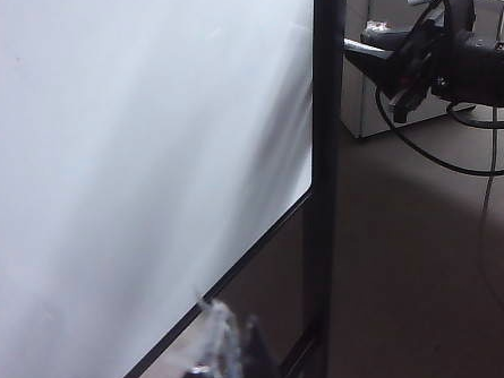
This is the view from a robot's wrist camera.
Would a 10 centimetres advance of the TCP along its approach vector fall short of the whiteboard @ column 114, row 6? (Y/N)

Y.

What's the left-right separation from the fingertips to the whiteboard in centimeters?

Left 9.4 centimetres.

